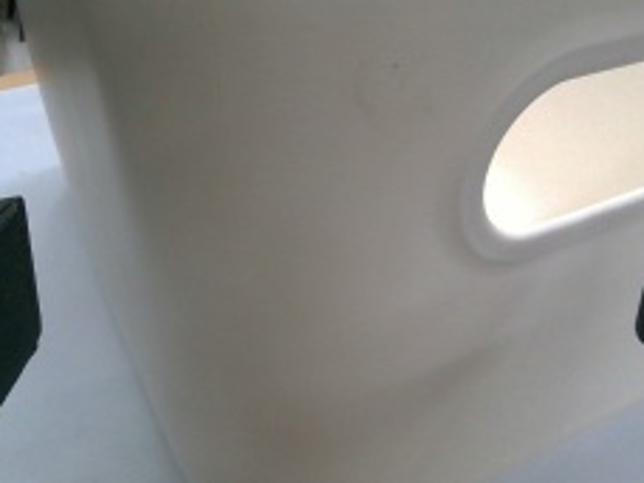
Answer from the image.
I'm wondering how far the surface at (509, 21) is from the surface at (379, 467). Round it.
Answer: Just about 10 centimeters.
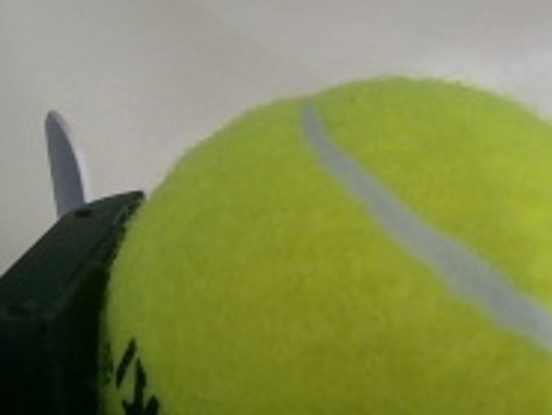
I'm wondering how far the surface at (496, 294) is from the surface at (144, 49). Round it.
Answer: Just about 19 centimeters.
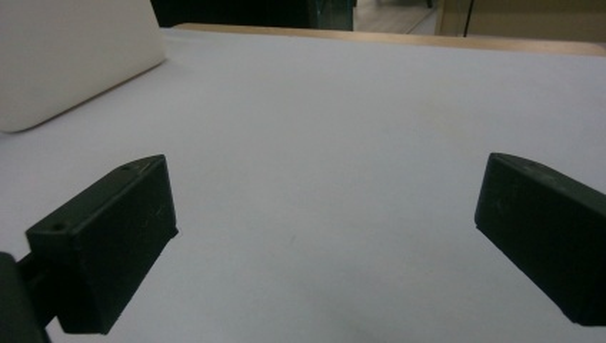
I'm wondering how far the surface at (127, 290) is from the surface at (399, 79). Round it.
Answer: Just about 33 centimeters.
